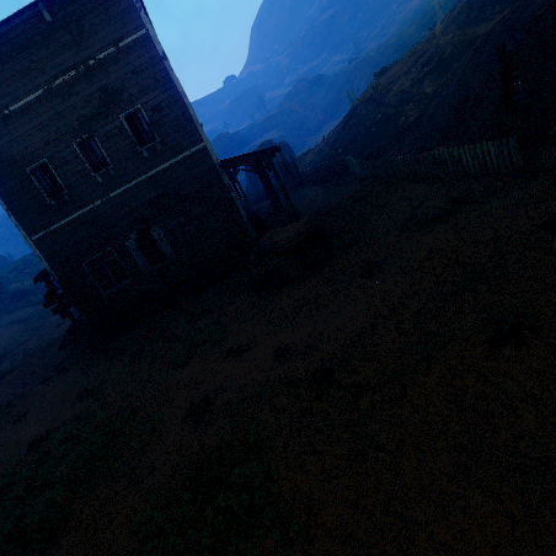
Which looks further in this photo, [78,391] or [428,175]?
[428,175]

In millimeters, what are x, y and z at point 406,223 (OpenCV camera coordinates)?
(3728, -1513, 11980)

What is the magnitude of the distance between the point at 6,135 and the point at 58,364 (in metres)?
9.38

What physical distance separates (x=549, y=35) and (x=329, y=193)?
38.1ft

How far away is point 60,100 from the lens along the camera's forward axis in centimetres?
1427

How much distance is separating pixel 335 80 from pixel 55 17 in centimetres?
7805

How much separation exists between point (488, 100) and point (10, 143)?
17.2 m

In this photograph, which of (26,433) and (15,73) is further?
(15,73)

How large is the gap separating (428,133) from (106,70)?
43.8 ft

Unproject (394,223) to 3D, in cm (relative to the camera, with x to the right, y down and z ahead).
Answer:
(359, -162, 1275)

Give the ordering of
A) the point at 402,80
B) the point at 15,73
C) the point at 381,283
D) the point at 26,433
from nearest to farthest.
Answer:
the point at 381,283
the point at 26,433
the point at 15,73
the point at 402,80

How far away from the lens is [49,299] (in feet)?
46.4

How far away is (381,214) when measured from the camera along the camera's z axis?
14288 mm

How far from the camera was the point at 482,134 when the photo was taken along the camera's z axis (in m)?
14.5

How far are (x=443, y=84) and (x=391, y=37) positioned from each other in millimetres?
64823

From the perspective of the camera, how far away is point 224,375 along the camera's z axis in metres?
8.34

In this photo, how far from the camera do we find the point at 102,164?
22.2 m

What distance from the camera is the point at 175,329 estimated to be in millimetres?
13232

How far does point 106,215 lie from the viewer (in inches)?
603

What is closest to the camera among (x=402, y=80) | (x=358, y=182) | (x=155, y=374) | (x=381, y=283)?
(x=381, y=283)

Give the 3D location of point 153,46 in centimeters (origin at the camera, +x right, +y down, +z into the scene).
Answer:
(-437, -794, 1438)

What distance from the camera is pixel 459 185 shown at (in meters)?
12.5

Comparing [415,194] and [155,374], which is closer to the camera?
[155,374]
